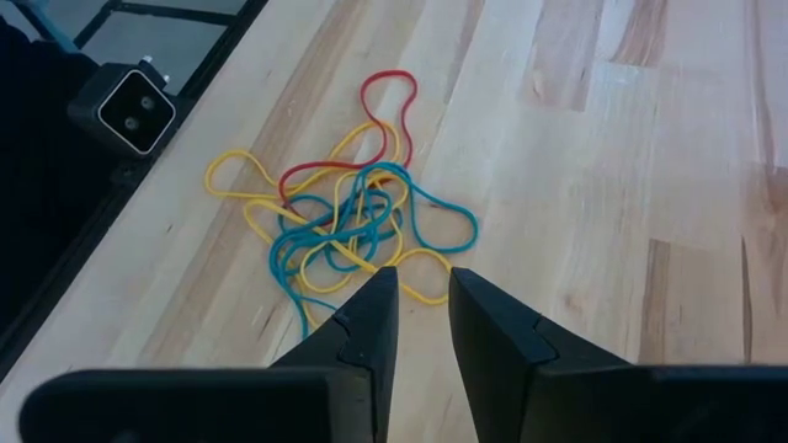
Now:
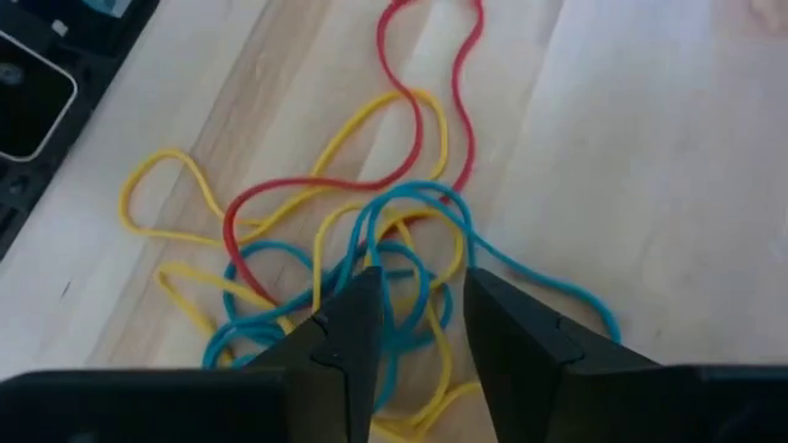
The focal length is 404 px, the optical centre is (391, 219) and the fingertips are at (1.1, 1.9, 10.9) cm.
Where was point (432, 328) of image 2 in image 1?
[394, 227]
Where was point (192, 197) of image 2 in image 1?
[253, 175]
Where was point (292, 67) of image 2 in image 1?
[311, 109]
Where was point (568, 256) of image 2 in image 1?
[457, 194]
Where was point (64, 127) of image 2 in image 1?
[166, 136]
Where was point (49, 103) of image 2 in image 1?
[159, 122]
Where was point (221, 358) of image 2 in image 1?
[279, 252]
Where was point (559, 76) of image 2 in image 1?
[453, 118]
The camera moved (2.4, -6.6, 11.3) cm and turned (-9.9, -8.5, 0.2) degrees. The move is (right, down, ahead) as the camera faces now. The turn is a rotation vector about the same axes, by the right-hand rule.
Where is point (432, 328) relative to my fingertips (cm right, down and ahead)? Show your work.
Same point in image 1: (394, 227)
Lens distortion: small
Without the rotation = (394, 227) rotated by (9.9, 8.5, -0.2) degrees = (455, 156)
Shift in y = 156 - 328 = -172 px
Pixels from centre = 156 - 219 = -63 px
Depth = (focal length * move down - pixels from centre * move ahead) / shift = (404 * (-6.6) - (-63) * 11.3) / (-172) = (-2666.4 - (-711.9)) / (-172) = -1954.5 / (-172) = 11.4 cm
Right of the camera = (x - centre x) * depth / focal length = (432 - 391) * 11.4 / 404 = 1.2 cm
Down from the camera = (y - centre y) * depth / focal length = (328 - 219) * 11.4 / 404 = 3.1 cm
Offset = (right, down, depth) - fingertips = (1.2, 3.1, 11.4) - (1.1, 1.9, 10.9) = (0.1, 1.2, 0.5) cm
Between the fingers? maybe
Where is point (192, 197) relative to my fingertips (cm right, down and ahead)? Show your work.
Same point in image 1: (253, 175)
Lens distortion: small
Without the rotation = (253, 175) rotated by (9.9, 8.5, -0.2) degrees = (314, 106)
Shift in x = 314 - 192 = 122 px
Pixels from centre = 314 - 391 = -77 px
Depth = (focal length * move right - pixels from centre * move ahead) / shift = (404 * 2.4 - (-77) * 11.3) / 122 = (969.6 - (-870.1)) / 122 = 1839.7 / 122 = 15.1 cm
Right of the camera = (x - centre x) * depth / focal length = (192 - 391) * 15.1 / 404 = -7.4 cm
Down from the camera = (y - centre y) * depth / focal length = (197 - 219) * 15.1 / 404 = -0.8 cm
Offset = (right, down, depth) - fingertips = (-7.4, -0.8, 15.1) - (1.1, 1.9, 10.9) = (-8.5, -2.7, 4.2) cm
Between the fingers? no
